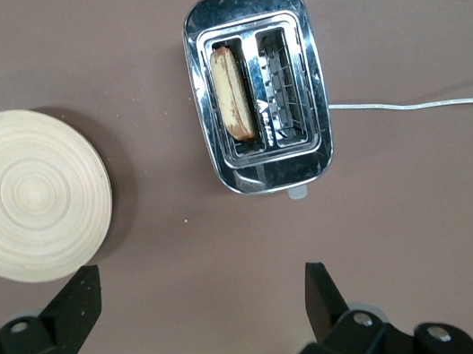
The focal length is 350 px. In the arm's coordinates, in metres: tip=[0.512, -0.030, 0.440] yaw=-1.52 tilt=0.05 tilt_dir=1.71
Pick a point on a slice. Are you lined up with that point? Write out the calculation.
Slice: pixel (233, 103)
Going straight down, the gripper lands at: (226, 165)
Gap right in the picture: about 0.010 m
Gap up in the picture: about 0.076 m
Picture right, in the arm's axes = (cos(yaw), sin(yaw)) = (cos(-1.52), sin(-1.52)) = (0.051, -0.999)
Picture up, in the arm's axes = (-sin(yaw), cos(yaw)) = (0.999, 0.051)
Move = gap right * picture right + gap up * picture up = 0.010 * (0.051, -0.999) + 0.076 * (0.999, 0.051) = (0.076, -0.006) m
Goal = tip + move = (0.512, -0.030) + (0.076, -0.006) = (0.588, -0.036) m
Length of the move = sqrt(0.076^2 + (-0.006)^2) = 0.076 m
Lined up (within 0.02 m)? 0.076 >= 0.02, so no
